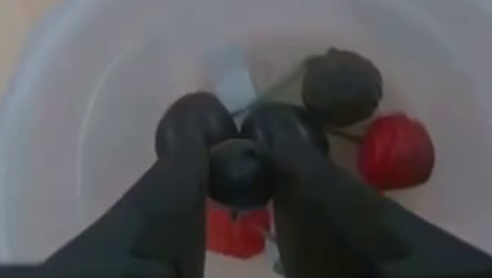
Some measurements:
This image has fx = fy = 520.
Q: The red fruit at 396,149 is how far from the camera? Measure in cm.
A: 15.2 centimeters
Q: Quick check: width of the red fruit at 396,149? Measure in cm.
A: 2.1 centimeters
